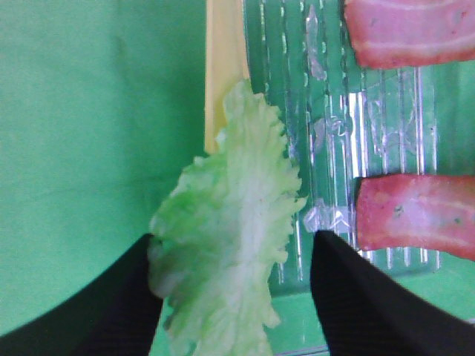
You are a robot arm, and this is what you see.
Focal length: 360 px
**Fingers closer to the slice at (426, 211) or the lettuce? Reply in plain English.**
The nearer one: the lettuce.

